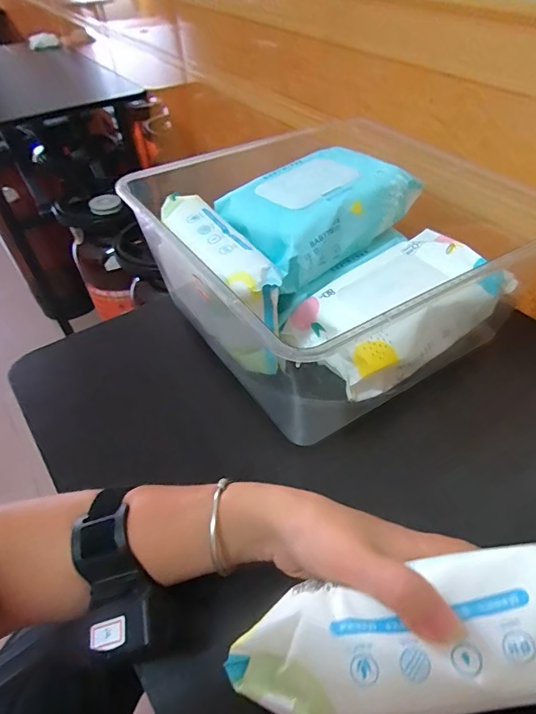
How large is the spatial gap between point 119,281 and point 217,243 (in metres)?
0.773

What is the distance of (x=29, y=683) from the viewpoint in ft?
1.291

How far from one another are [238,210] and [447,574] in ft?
1.218

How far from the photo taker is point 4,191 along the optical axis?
4.346 feet

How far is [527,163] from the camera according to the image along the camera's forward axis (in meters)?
0.468

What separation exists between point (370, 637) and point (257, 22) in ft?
2.833

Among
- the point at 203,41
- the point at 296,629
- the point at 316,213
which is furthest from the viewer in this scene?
the point at 203,41

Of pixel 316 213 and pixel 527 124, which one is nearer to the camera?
pixel 316 213

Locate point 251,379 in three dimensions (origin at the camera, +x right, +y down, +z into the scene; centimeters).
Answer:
(-1.6, 2.4, 42.1)

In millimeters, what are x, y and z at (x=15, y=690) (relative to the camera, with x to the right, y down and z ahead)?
(-236, 313, 392)

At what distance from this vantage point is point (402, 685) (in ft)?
0.540

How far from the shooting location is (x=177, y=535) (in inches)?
10.09

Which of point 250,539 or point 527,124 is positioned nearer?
point 250,539

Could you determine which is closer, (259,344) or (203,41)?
(259,344)

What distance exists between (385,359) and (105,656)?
0.929 ft

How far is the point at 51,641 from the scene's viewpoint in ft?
1.422

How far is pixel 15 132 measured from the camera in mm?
1274

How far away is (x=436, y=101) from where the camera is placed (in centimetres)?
52.8

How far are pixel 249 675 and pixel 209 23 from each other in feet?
3.335

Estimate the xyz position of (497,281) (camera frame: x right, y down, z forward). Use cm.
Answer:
(21.8, -6.9, 41.1)

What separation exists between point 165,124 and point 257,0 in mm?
812

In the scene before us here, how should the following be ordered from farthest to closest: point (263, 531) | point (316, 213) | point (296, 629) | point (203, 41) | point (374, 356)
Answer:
point (203, 41) → point (316, 213) → point (374, 356) → point (263, 531) → point (296, 629)

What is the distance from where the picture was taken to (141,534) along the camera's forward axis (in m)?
0.254
